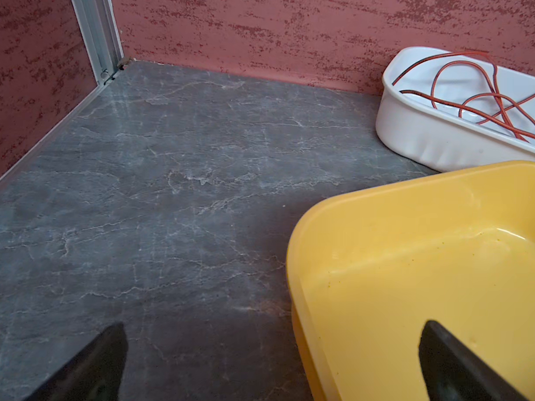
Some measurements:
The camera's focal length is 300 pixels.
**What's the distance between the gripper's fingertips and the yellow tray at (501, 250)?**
23.6 cm

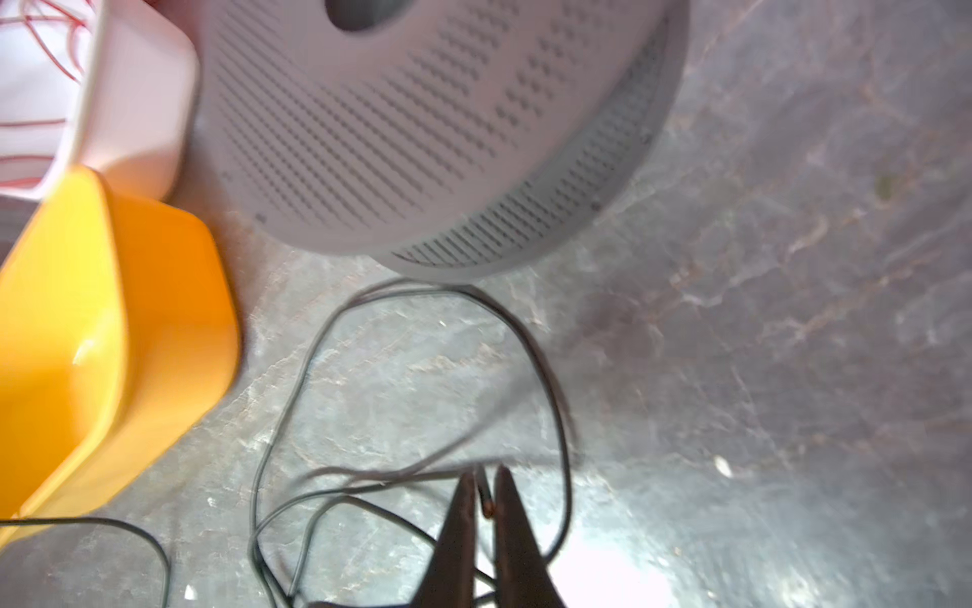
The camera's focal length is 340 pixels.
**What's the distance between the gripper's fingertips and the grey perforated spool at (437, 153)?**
8.9 cm

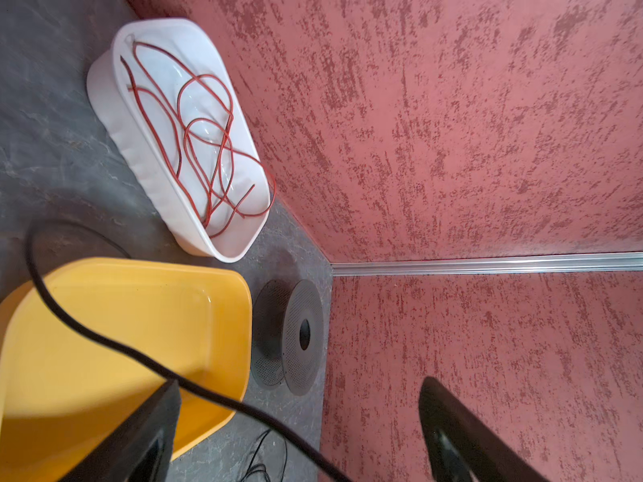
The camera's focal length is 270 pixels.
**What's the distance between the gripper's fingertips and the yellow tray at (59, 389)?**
24.4 cm

